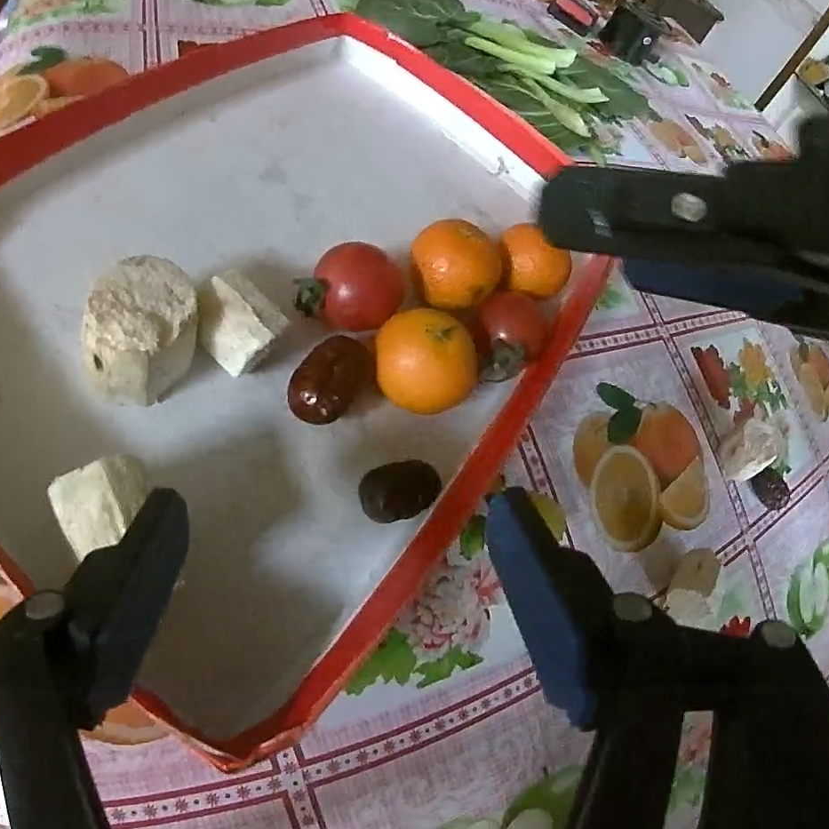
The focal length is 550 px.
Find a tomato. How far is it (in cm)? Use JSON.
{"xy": [355, 289], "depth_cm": 17.9}
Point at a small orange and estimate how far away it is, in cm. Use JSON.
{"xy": [455, 257], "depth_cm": 19.4}
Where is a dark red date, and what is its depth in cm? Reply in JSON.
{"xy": [331, 377], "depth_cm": 16.7}
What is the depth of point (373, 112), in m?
0.276
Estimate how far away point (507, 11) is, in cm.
43.0
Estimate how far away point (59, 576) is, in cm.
13.0
